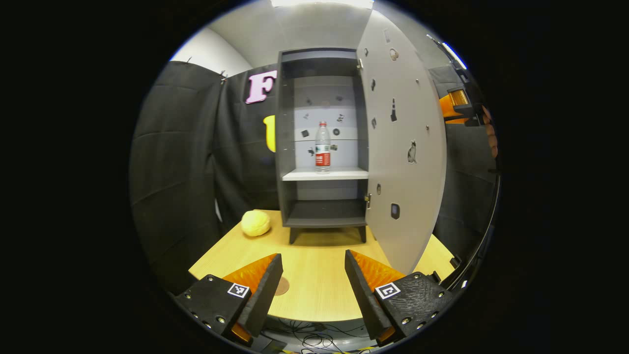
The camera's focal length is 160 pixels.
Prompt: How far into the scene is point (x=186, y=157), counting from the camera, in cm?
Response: Maybe 86.9 cm.

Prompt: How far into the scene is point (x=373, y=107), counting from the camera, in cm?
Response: Maybe 45.6 cm.

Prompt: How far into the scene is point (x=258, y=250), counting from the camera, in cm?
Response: Maybe 64.7 cm.

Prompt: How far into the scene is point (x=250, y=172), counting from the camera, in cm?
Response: Maybe 111.3 cm.

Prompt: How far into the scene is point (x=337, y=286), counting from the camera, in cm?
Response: Maybe 41.7 cm.

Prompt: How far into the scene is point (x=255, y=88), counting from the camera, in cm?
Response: Maybe 95.0 cm.

